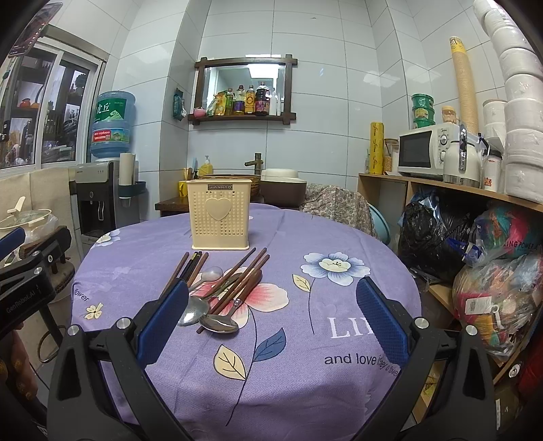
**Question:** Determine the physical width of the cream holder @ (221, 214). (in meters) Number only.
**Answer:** 0.131

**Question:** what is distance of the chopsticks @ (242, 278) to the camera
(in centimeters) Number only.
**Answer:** 34.7

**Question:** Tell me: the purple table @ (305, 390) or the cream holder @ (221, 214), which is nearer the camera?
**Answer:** purple table

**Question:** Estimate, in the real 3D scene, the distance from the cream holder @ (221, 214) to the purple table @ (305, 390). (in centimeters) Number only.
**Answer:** 37.2

